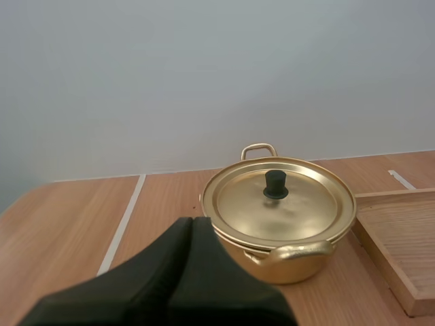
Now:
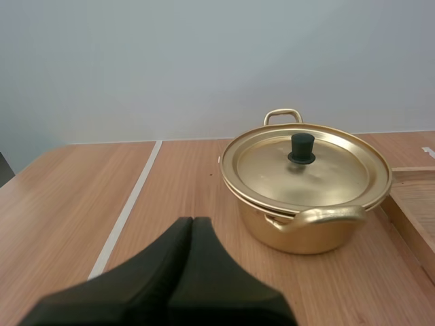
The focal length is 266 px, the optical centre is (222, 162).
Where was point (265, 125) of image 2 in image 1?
[242, 160]
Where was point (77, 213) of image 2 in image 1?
[62, 255]
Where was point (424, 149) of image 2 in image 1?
[390, 171]
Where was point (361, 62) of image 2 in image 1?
[327, 95]
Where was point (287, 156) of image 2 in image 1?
[263, 191]
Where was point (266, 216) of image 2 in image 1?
[245, 252]
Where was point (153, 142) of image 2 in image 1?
[137, 177]
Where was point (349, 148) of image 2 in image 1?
[320, 180]
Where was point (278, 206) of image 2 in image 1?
[255, 242]
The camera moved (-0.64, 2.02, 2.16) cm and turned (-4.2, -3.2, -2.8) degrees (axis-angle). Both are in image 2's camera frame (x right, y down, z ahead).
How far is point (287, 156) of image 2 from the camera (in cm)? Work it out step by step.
Match in image 1: (263, 191)
Lens distortion: small
With the camera's turn undone = (263, 191) rotated by (4.2, 3.2, 2.8) degrees = (277, 174)
Shift in y = 174 - 156 = 18 px
Pixels from centre = 174 - 162 = 12 px
Depth = (focal length · move down - pixels from centre · move ahead) / shift = (266 · 2.02 - 12 · 2.16) / 18 = (537.32 - 25.92) / 18 = 511.4 / 18 = 28.4 cm
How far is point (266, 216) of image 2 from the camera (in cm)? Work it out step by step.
Match in image 1: (245, 252)
Lens distortion: small
With the camera's turn undone = (245, 252) rotated by (4.2, 3.2, 2.8) degrees = (255, 233)
Shift in y = 233 - 216 = 17 px
Pixels from centre = 233 - 162 = 71 px
Depth = (focal length · move down - pixels from centre · move ahead) / shift = (266 · 2.02 - 71 · 2.16) / 17 = (537.32 - 153.36) / 17 = 383.96 / 17 = 22.6 cm
